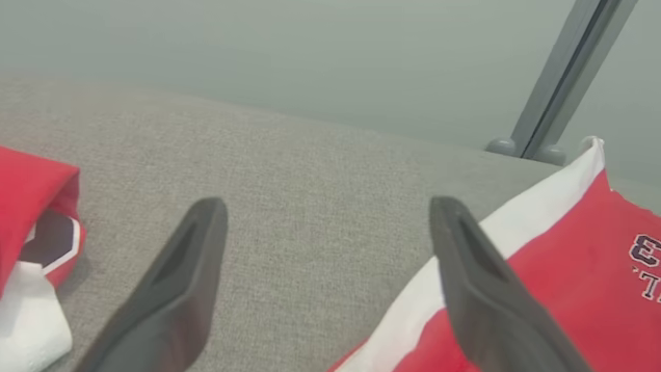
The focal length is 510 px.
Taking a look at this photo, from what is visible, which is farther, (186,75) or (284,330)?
(186,75)

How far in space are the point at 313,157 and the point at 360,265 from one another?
0.329 feet

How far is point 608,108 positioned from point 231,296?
61.3 centimetres

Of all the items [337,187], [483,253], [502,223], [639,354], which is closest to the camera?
[483,253]

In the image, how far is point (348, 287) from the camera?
237mm

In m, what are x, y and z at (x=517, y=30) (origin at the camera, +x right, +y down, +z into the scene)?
(0.221, -0.183, 0.595)

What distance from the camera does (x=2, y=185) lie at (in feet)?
0.616

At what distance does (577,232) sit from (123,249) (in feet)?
0.753

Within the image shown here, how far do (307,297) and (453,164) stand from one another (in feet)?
0.591

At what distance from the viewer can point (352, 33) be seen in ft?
1.976

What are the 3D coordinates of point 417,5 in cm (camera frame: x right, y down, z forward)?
(10.1, -20.6, 58.1)

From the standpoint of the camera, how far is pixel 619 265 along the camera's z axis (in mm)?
263

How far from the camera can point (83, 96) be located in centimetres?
34.3

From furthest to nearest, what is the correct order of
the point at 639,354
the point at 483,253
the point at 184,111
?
the point at 184,111 > the point at 639,354 > the point at 483,253

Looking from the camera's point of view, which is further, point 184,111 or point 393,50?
point 393,50

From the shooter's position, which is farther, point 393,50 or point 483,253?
point 393,50

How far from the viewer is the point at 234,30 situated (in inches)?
23.81

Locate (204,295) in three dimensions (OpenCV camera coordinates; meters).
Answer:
(-0.021, 0.018, 0.086)

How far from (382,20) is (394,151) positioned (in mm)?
284

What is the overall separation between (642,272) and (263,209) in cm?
20.8

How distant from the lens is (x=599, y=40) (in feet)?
1.988

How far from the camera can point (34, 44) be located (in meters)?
0.625

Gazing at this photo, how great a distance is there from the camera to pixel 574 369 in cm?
6.6
